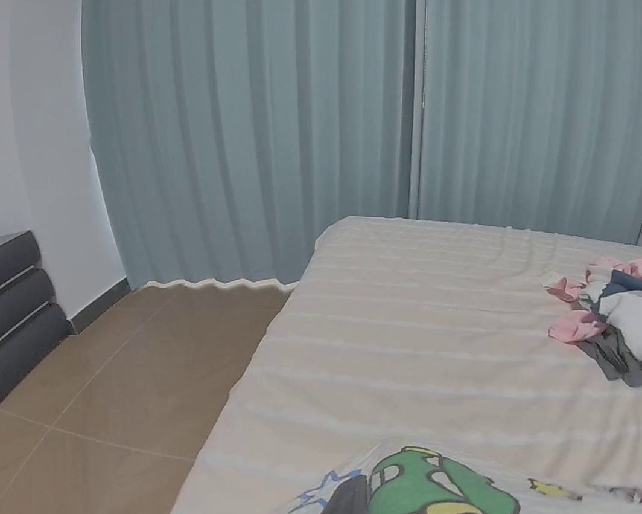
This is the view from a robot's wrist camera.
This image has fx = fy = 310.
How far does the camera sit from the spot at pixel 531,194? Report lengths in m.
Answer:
Roughly 1.265 metres from the viewpoint.
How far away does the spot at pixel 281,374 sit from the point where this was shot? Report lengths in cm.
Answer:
Depth: 43.1 centimetres.
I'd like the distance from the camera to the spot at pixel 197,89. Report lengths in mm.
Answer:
1373 millimetres, roughly.
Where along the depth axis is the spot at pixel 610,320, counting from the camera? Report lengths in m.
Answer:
I'd estimate 0.371 metres.
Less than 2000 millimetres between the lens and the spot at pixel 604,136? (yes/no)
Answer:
Yes.
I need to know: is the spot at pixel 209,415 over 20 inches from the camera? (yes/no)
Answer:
Yes.
